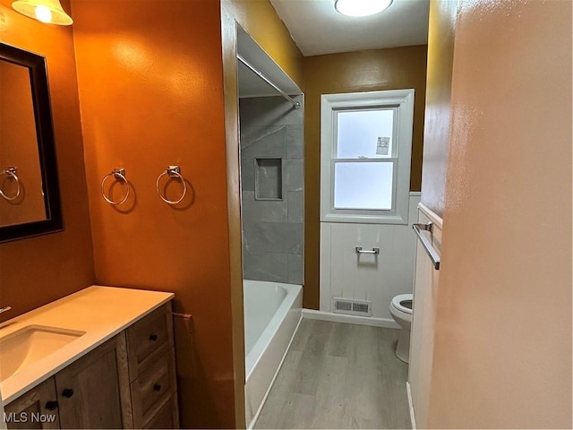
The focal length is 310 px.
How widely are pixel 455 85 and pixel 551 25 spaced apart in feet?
1.58

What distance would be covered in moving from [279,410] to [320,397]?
290mm

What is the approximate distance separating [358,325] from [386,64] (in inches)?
93.4

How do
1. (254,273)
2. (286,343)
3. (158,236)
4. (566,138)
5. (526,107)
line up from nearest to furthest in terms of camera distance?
(566,138) < (526,107) < (158,236) < (286,343) < (254,273)

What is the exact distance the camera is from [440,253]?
101cm

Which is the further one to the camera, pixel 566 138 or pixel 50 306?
pixel 50 306

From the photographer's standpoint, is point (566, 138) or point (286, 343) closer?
point (566, 138)

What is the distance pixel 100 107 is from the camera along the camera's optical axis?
5.02 feet

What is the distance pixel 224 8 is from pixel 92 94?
78 centimetres

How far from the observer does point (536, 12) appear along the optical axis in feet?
1.41

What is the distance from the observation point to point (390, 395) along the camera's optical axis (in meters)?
2.03

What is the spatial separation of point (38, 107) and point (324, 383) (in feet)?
7.49

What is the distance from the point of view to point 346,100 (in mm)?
2713

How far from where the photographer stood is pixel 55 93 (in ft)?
4.68

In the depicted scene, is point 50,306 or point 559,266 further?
point 50,306

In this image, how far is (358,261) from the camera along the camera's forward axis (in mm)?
2898

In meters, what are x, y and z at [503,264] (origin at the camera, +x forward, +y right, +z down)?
(0.52, 0.37, 0.08)

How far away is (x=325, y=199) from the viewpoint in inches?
114

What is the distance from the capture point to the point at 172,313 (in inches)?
61.8

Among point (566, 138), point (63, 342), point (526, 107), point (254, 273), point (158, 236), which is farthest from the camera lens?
point (254, 273)

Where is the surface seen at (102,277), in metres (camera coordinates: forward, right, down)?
(1.68, -1.01, 0.34)

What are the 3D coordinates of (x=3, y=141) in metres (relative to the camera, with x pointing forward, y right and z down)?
(1.22, -1.13, -0.29)

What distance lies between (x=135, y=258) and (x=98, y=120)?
72 cm
